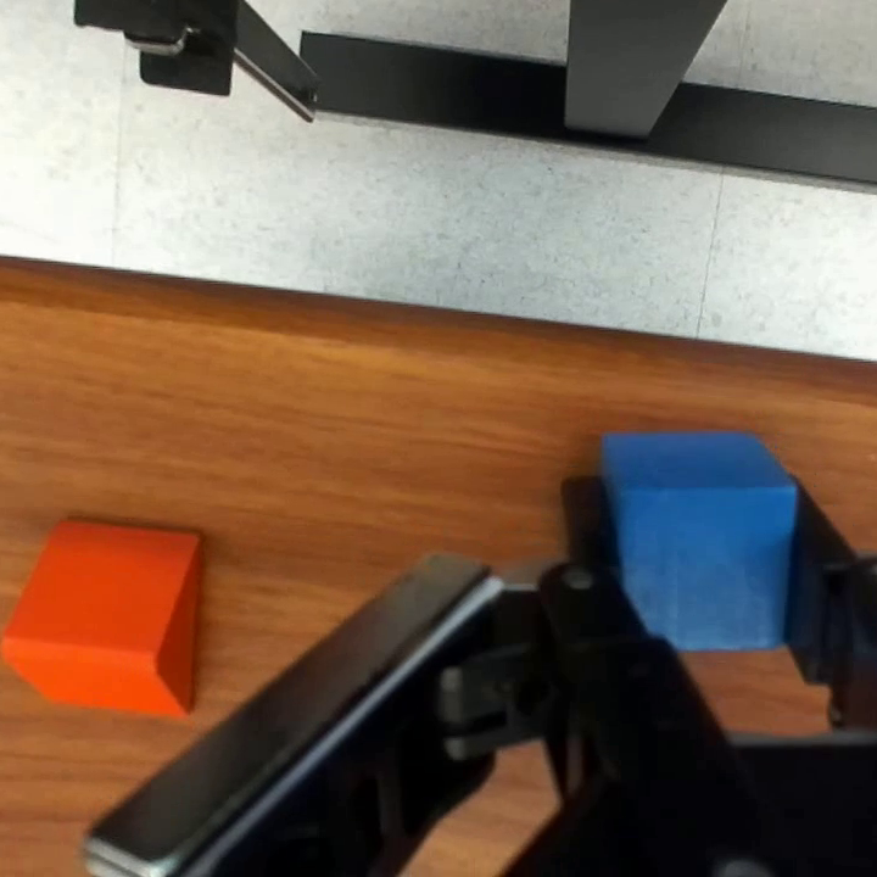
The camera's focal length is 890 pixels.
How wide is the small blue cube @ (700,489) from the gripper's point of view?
2.9 centimeters.
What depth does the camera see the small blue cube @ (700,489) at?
14.3 centimeters.
